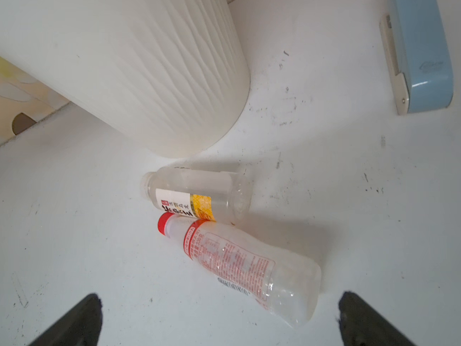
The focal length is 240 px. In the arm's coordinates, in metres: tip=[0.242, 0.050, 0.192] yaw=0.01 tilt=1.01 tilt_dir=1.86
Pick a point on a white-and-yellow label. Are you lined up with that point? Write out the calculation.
White-and-yellow label: pixel (196, 197)
Going straight down, the gripper lands at: (281, 305)
Offset right in the picture ≈ -0.086 m
Offset up in the picture ≈ 0.104 m
Picture right, in the arm's axes = (cos(yaw), sin(yaw)) = (cos(0.01), sin(0.01)) = (1.000, 0.010)
Picture up, in the arm's axes = (-sin(yaw), cos(yaw)) = (-0.010, 1.000)
Move = offset right · picture right + offset up · picture up = -0.086 · (1.000, 0.010) + 0.104 · (-0.010, 1.000) = (-0.087, 0.103) m
New position = tip + move = (0.242, 0.050) + (-0.087, 0.103) = (0.155, 0.153) m
Distance to move = √((-0.087)² + 0.103²) = 0.135 m
Lined up (within 0.02 m)? 0.135 ≥ 0.02, so no
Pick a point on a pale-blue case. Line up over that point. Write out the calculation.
Pale-blue case: pixel (419, 37)
Going straight down, the gripper lands at: (281, 305)
Offset right in the picture ≈ 0.164 m
Offset up in the picture ≈ 0.217 m
Picture right, in the arm's axes = (cos(yaw), sin(yaw)) = (cos(0.01), sin(0.01)) = (1.000, 0.010)
Picture up, in the arm's axes = (-sin(yaw), cos(yaw)) = (-0.010, 1.000)
Move = offset right · picture right + offset up · picture up = 0.164 · (1.000, 0.010) + 0.217 · (-0.010, 1.000) = (0.162, 0.219) m
New position = tip + move = (0.242, 0.050) + (0.162, 0.219) = (0.404, 0.269) m
Distance to move = √(0.162² + 0.219²) = 0.272 m
Lined up before moving (within 0.02 m)? 0.272 ≥ 0.02, so no
